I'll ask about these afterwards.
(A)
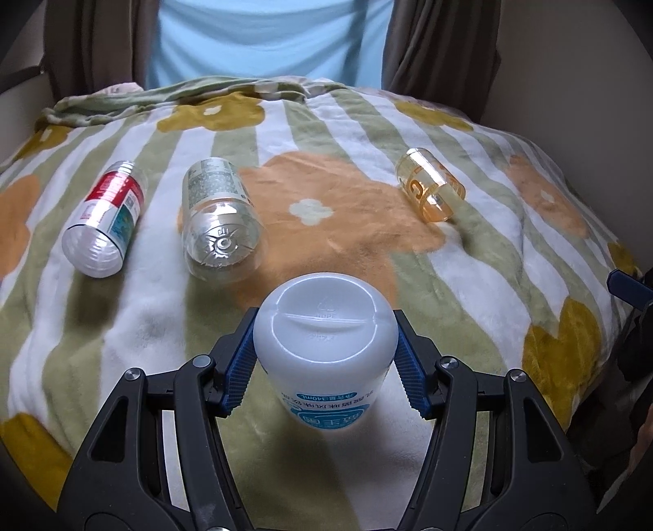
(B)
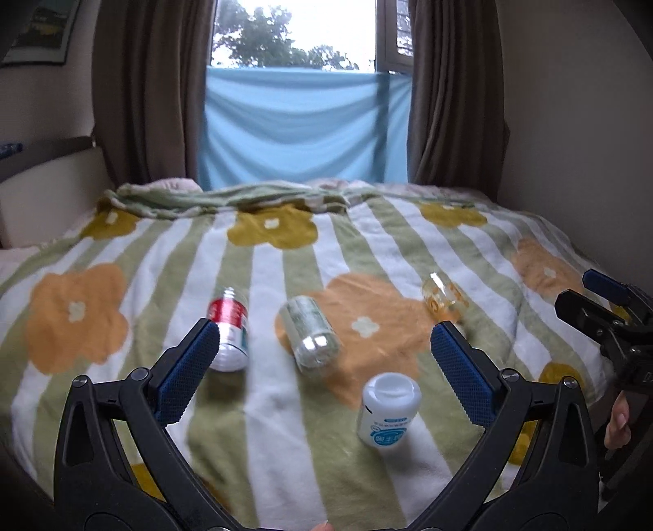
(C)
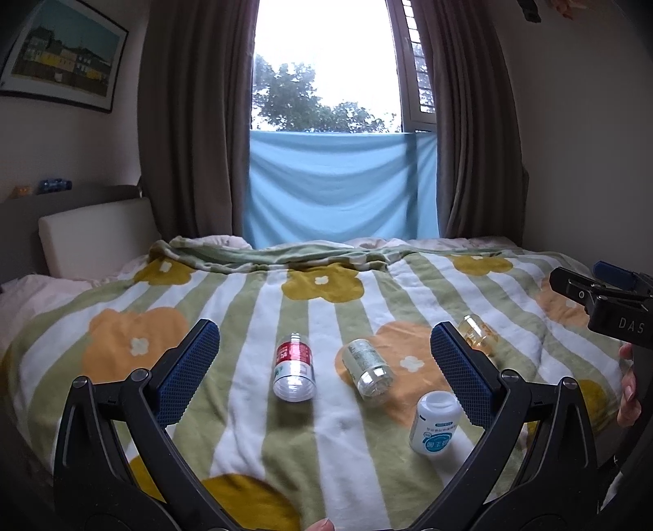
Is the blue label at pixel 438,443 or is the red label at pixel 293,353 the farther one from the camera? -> red label
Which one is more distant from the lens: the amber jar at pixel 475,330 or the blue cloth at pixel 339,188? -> blue cloth
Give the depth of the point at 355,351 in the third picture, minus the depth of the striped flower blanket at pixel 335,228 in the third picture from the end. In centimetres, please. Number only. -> 14.7
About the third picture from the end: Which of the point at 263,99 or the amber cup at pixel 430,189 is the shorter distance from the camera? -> amber cup at pixel 430,189
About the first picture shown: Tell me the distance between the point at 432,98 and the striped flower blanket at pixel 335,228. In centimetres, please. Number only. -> 113.2
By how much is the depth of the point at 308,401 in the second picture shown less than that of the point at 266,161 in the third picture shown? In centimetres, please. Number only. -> 95.7
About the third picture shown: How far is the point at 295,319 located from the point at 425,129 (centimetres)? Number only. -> 126.2
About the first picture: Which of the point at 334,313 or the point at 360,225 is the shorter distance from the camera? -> point at 334,313
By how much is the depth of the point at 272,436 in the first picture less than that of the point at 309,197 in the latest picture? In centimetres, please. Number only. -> 118.0
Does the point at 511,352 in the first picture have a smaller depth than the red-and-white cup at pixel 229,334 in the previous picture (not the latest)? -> Yes.
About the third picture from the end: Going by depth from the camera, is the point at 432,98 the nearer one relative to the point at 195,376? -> No.
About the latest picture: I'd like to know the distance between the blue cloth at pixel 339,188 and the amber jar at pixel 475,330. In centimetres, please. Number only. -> 103.5
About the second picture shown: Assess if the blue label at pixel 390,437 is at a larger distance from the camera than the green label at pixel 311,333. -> No.
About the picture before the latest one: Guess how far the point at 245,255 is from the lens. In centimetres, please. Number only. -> 54.3
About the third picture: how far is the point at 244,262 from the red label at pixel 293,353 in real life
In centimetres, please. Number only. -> 53.8
